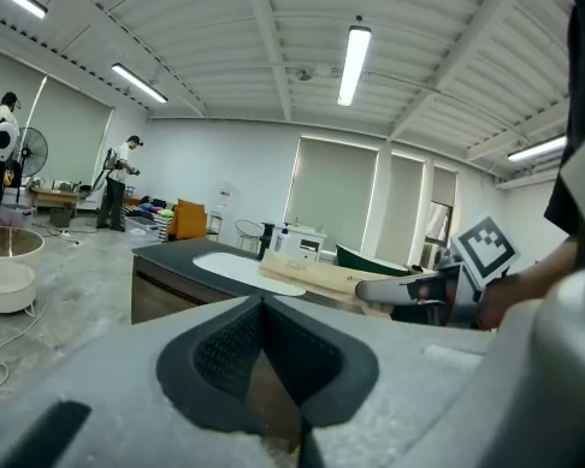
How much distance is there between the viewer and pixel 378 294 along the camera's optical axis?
200 mm

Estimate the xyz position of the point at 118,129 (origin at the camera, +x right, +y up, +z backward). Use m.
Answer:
(-4.077, 2.406, -2.661)

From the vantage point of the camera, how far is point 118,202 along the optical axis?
2.37 m

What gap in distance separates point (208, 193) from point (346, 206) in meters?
2.82

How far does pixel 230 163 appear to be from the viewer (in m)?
3.44

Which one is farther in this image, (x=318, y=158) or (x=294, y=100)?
(x=318, y=158)

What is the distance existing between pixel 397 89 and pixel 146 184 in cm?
549.1

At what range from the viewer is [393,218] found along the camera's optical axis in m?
3.46

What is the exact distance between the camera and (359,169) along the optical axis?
3394mm

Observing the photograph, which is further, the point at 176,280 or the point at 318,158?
the point at 318,158

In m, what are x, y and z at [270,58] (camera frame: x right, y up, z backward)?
(-0.183, 2.020, -1.519)

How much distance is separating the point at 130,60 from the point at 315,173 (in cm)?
398.5

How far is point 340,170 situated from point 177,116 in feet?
13.12

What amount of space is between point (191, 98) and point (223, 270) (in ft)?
12.50

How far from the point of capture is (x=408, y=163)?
332.4 cm

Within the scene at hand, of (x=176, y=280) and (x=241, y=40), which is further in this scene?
(x=241, y=40)

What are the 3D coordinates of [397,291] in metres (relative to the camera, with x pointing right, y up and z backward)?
(0.116, -0.065, -0.190)

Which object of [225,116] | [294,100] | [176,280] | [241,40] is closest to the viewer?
[176,280]

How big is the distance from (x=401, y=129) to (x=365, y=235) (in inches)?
78.67

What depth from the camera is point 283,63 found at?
5.472 feet

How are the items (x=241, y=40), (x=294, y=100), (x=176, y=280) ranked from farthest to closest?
(x=294, y=100), (x=241, y=40), (x=176, y=280)

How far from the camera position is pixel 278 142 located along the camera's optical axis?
336.8 centimetres

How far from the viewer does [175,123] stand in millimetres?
3405
